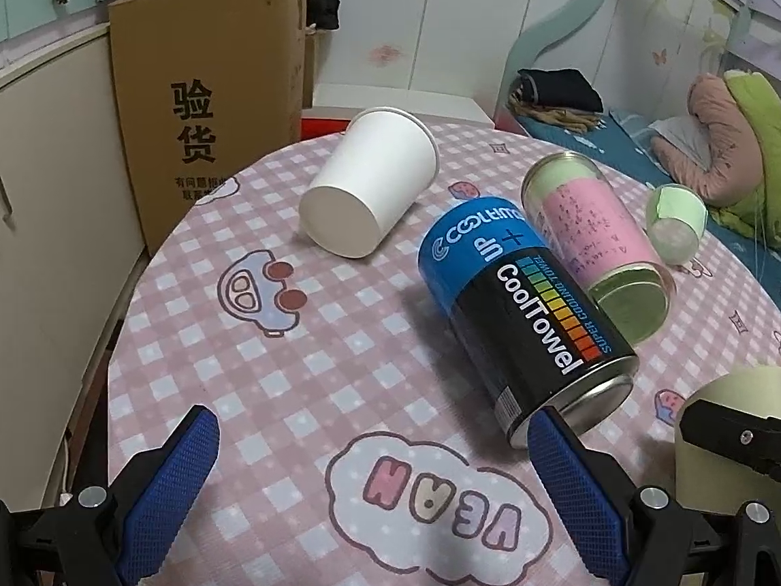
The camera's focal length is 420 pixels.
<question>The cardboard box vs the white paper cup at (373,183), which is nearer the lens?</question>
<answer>white paper cup</answer>
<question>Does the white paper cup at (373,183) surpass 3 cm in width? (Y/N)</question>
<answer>Y</answer>
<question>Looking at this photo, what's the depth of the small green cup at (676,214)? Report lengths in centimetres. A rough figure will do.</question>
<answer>27</answer>
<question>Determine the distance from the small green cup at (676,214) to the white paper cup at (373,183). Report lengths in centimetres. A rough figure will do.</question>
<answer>25</answer>
